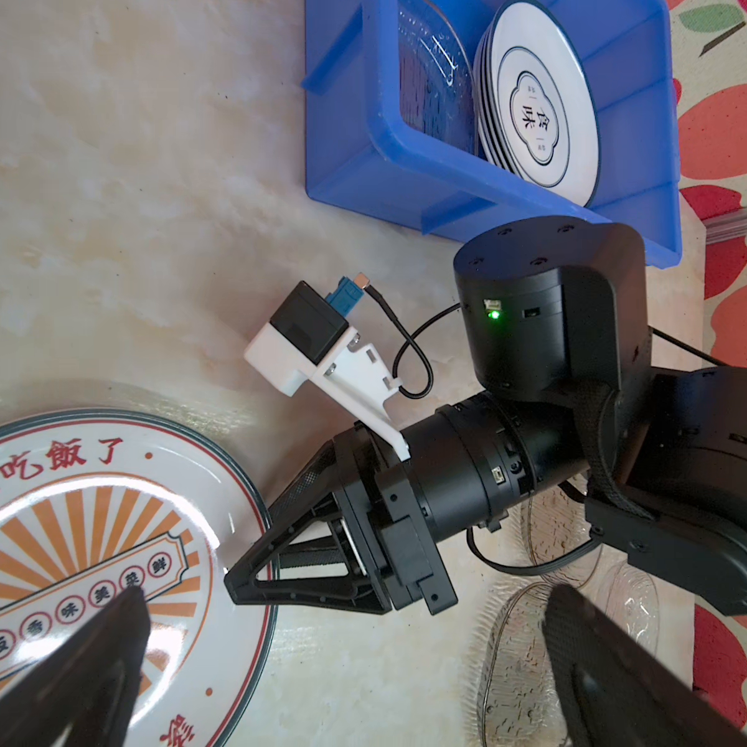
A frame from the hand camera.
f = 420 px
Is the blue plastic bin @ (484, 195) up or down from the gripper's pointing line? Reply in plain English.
To aim directly at the blue plastic bin @ (484, 195), the end effector must shift, in its own frame, up.
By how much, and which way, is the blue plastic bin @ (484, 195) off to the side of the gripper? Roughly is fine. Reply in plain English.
Taken left-right from the claw, the blue plastic bin is located 8 centimeters right.
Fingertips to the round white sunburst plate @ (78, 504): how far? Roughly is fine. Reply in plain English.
From the fingertips, the distance to the round white sunburst plate @ (78, 504) comes to 16 centimeters.
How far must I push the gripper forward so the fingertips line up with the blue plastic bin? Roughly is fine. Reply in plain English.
The approach depth from the fingertips to the blue plastic bin is about 19 centimeters.
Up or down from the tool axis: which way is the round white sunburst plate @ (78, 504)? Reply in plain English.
In gripper coordinates, pointing straight at the round white sunburst plate @ (78, 504) requires the gripper to move down.
